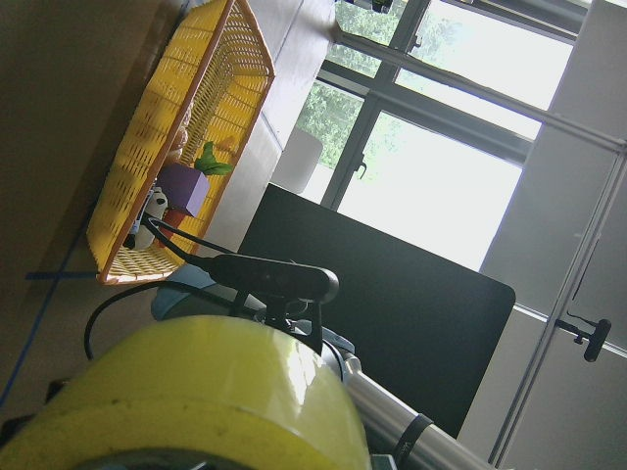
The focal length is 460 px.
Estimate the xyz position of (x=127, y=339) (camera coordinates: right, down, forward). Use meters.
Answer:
(-0.074, 0.041, 0.182)

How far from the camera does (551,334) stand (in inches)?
51.15

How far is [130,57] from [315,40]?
0.811 m

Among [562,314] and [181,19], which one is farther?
[562,314]

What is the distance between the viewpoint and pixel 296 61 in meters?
1.143

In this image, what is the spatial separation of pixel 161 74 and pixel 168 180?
0.161 m

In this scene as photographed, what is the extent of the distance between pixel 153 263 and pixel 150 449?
61.5 centimetres

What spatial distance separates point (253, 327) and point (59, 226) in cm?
43.0

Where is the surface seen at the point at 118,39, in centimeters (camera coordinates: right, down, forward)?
(-21.1, -21.3, 48.9)

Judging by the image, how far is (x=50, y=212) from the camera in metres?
0.502

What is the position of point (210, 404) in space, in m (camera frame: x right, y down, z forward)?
(-0.032, 0.051, 0.140)

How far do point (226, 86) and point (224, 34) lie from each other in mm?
123

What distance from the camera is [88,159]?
52.6 centimetres

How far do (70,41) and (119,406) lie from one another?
0.409 meters

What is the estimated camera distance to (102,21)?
45.5 cm

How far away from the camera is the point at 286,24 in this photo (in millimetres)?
962

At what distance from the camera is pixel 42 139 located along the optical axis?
445 millimetres

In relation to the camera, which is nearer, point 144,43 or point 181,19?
point 144,43

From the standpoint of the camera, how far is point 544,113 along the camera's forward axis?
4.323ft

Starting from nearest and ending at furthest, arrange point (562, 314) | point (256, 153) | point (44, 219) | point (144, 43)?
1. point (44, 219)
2. point (144, 43)
3. point (256, 153)
4. point (562, 314)

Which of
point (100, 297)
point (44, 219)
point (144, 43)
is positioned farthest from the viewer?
point (100, 297)

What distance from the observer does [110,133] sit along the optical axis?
54.5cm

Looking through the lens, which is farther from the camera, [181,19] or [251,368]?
[181,19]
